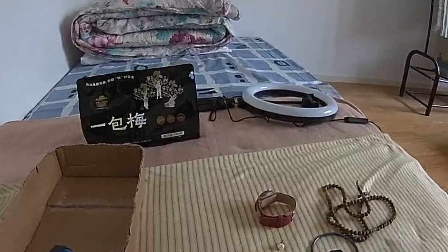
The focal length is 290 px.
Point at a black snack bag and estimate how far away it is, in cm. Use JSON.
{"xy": [144, 107], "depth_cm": 56.8}
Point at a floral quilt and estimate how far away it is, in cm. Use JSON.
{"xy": [170, 19], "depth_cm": 117.2}
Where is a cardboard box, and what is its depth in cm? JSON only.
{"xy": [78, 200], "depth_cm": 44.1}
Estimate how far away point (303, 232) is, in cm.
38.3
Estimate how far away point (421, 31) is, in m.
1.637
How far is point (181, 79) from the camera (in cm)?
56.2
